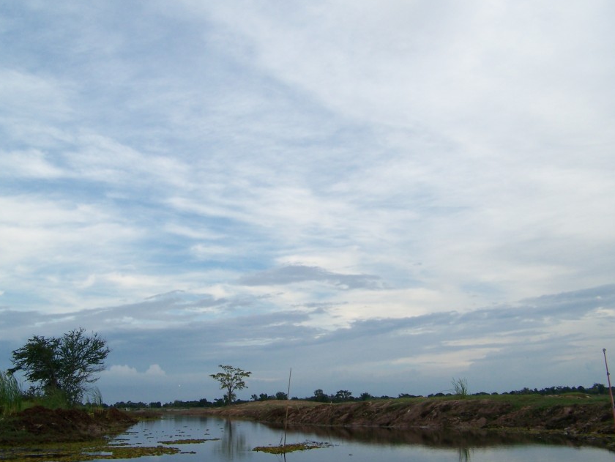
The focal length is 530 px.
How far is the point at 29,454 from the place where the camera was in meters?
25.3

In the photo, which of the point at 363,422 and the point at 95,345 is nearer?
the point at 363,422

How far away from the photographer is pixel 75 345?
191 feet

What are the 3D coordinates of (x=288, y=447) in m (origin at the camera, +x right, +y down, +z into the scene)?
(-1.12, 12.34, 29.85)

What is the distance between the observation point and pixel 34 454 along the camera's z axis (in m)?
25.4

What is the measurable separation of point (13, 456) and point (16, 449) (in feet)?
10.1

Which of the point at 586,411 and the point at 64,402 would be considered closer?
the point at 586,411

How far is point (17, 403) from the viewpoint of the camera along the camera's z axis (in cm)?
3506

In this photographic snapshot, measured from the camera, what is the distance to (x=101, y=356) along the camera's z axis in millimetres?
60339

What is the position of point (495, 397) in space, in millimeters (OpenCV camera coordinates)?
(14475, 12908, 41347)

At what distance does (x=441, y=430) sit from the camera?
39.0m

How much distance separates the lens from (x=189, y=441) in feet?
114

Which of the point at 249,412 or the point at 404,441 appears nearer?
the point at 404,441

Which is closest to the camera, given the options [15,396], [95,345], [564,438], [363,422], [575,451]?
[575,451]

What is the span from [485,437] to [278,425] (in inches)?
1215

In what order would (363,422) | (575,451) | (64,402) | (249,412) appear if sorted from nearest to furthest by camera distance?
(575,451) < (64,402) < (363,422) < (249,412)

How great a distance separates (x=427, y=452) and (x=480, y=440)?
6.04 meters

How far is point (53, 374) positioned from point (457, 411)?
136 ft

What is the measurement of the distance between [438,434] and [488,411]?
18.3 feet

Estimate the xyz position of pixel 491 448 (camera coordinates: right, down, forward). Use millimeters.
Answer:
(8937, 10584, 25970)

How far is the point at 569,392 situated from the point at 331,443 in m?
36.4

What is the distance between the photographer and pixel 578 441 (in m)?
27.8

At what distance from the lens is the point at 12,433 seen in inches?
1125
